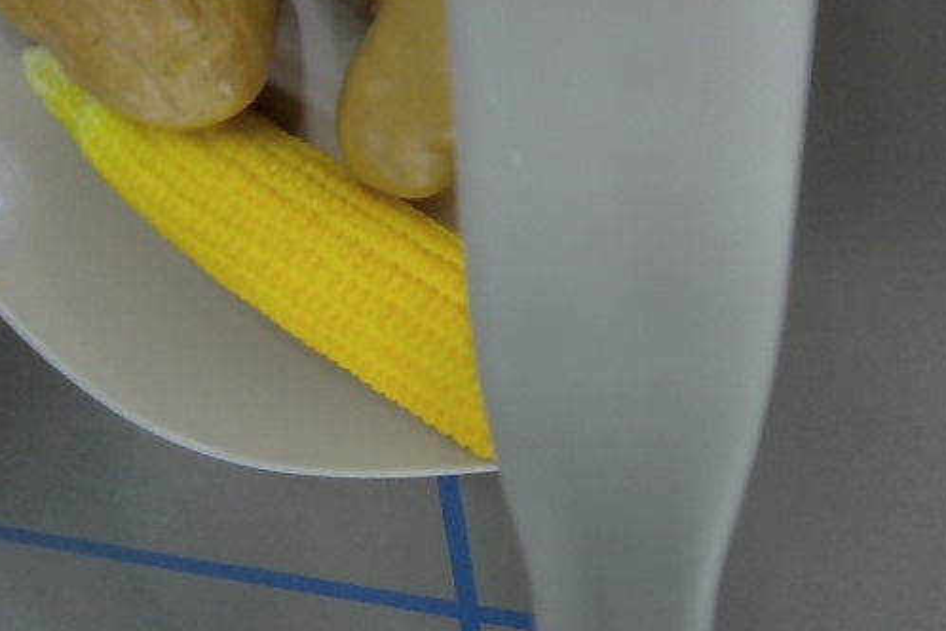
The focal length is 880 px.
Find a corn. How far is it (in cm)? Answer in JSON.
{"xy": [339, 263], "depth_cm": 24.9}
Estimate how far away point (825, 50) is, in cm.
24.5
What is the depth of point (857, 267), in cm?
27.1
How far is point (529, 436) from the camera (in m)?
0.116
